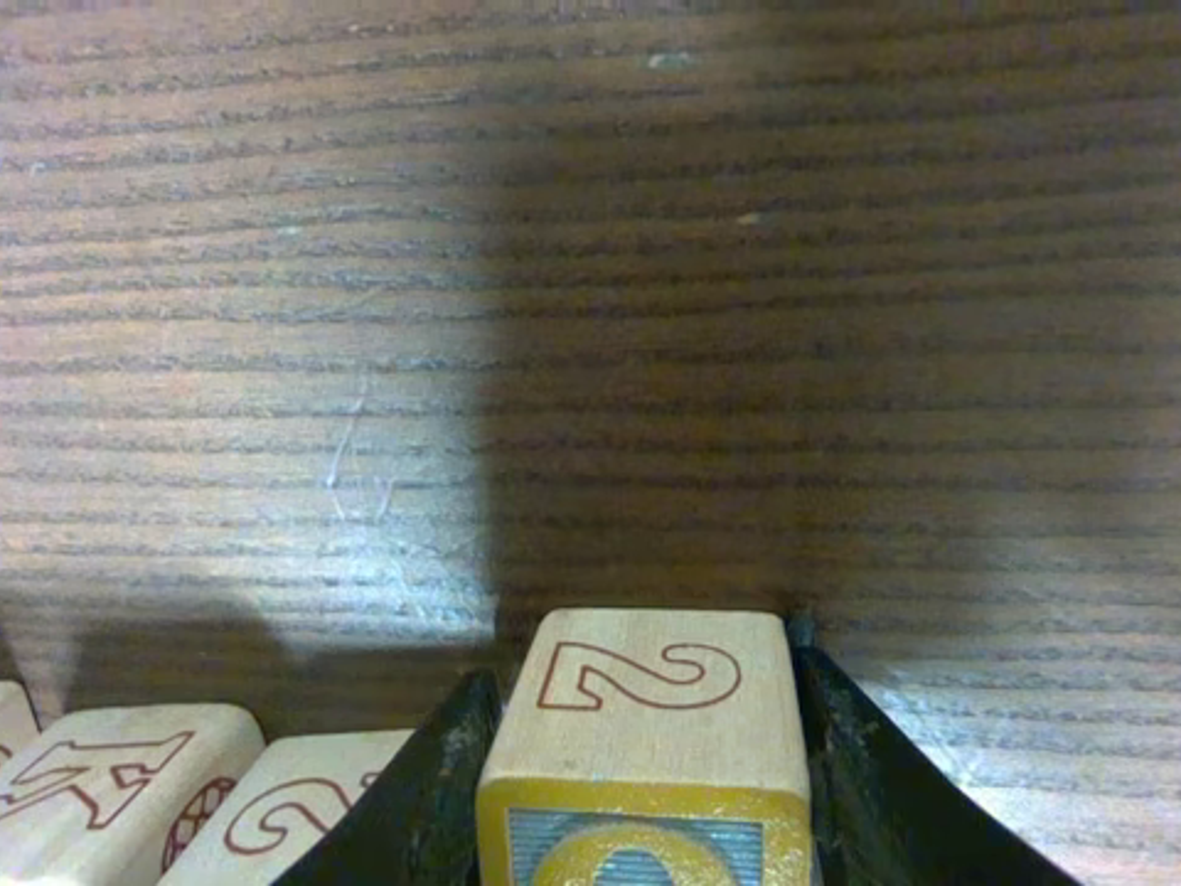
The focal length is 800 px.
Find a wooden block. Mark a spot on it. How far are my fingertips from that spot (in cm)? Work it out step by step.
Where the fingertips would meet: at (623, 733), depth ~ 9.5 cm
Wooden block: at (645, 766), depth ~ 7.4 cm
Forward = object depth - fingertip depth = 7.4 - 9.5 = -2.1 cm
Right of the fingertips ~ 0.2 cm
Down from the fingertips ~ -0.5 cm
Total distance = sqrt(forward**2 + right**2 + down**2) = sqrt((-2.1)**2 + 0.2**2 + (-0.5)**2) = 2.2 cm
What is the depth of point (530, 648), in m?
0.100
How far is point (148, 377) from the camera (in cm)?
9.5
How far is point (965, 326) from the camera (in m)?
0.083
